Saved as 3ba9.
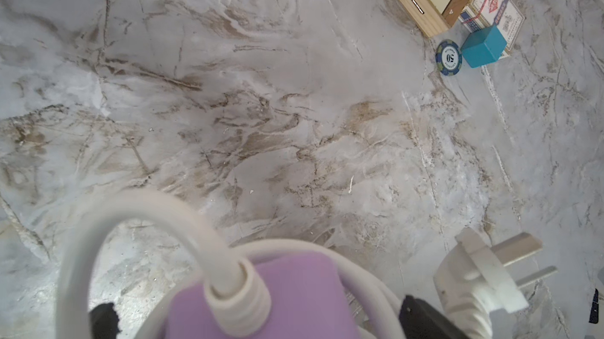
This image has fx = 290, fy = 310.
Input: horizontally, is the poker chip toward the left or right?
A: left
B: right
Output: B
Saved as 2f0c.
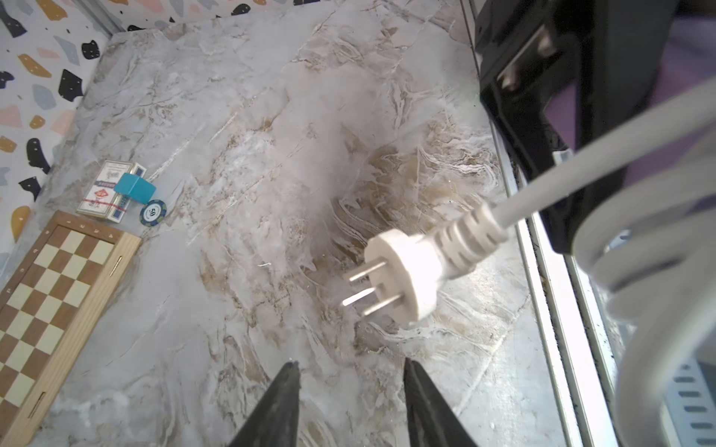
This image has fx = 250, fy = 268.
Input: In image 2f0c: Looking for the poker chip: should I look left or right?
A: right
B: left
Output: B
